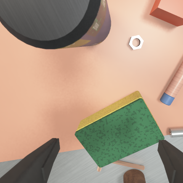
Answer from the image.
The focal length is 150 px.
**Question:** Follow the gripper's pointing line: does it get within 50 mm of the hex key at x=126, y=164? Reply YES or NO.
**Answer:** NO

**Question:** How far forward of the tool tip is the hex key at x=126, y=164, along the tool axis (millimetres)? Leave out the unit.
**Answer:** 94

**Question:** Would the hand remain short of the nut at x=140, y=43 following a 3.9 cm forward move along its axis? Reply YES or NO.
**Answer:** YES

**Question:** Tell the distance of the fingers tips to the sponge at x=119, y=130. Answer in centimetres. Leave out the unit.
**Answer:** 7.0

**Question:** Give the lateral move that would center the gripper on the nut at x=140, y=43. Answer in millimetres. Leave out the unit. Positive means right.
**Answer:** 39

